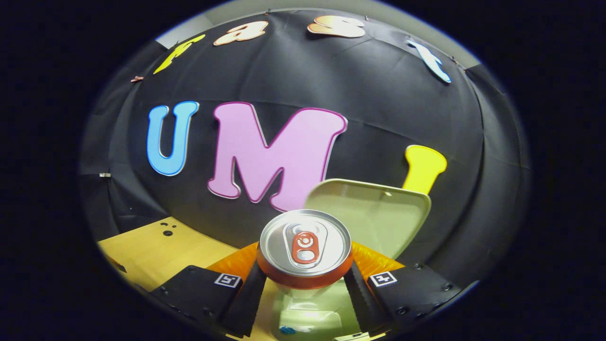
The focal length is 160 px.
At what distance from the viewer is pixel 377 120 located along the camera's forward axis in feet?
1.024

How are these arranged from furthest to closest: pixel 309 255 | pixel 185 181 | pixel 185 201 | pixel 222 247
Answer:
1. pixel 222 247
2. pixel 185 201
3. pixel 185 181
4. pixel 309 255

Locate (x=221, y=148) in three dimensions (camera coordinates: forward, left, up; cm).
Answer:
(36.8, 22.2, 8.2)

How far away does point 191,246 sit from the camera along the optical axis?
1.554 ft

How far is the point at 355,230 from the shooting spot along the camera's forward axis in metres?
0.180

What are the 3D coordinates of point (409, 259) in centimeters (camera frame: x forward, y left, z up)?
(40.3, -42.4, -38.2)

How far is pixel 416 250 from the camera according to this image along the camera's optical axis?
15.21 inches

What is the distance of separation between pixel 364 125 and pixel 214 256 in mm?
753

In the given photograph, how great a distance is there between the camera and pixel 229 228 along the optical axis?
0.475 metres

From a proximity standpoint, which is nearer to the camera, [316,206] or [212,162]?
[316,206]

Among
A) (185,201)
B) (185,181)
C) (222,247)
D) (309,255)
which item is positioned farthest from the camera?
(222,247)

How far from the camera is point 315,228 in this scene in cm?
8.9

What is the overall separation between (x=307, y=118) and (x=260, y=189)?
0.237 m

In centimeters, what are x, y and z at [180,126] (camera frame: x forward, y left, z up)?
(34.7, 40.1, 18.2)

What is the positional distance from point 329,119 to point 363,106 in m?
0.094

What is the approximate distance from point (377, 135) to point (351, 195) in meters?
0.238

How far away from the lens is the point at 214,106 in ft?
1.107

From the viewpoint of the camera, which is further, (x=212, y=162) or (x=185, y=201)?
(x=185, y=201)

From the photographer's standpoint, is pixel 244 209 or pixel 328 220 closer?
pixel 328 220

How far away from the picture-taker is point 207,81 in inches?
12.35

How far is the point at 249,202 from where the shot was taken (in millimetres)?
409

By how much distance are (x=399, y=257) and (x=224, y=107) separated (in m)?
0.807

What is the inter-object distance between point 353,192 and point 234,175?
0.333 m
